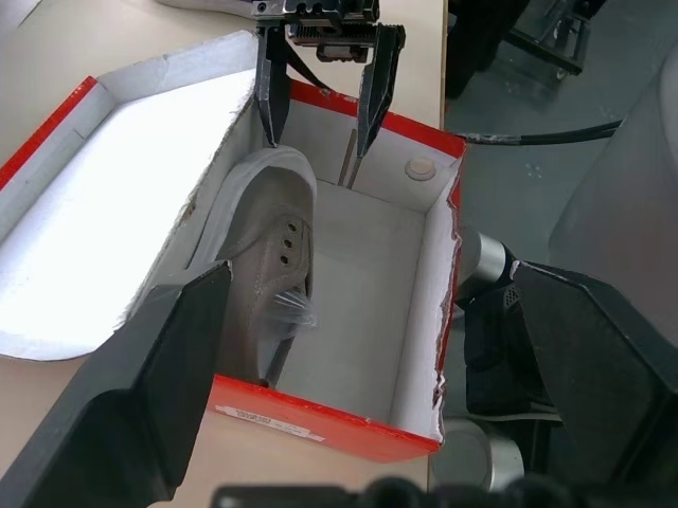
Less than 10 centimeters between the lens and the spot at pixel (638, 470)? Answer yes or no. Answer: yes
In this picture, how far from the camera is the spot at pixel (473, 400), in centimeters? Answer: about 39.4 centimeters
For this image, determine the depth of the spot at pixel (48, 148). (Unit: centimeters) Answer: about 23.3 centimeters
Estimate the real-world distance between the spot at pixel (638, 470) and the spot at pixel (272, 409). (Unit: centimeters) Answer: about 14.4 centimeters
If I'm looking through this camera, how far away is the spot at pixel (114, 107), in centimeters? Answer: about 28.1 centimeters
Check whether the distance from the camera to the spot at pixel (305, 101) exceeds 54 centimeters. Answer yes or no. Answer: no
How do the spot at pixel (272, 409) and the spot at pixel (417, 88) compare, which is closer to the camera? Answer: the spot at pixel (272, 409)
